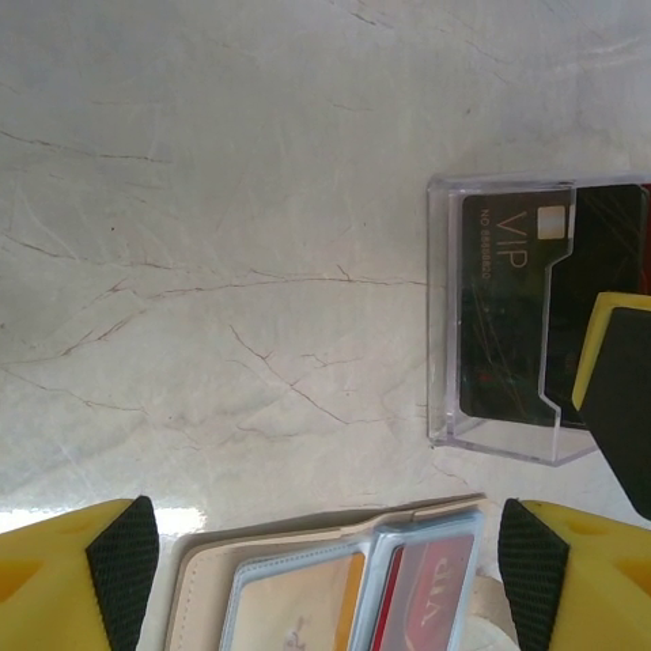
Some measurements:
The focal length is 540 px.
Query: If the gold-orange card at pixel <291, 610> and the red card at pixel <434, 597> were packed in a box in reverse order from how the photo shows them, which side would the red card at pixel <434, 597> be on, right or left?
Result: left
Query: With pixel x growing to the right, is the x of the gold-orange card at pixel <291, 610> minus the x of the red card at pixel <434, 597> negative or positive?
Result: negative
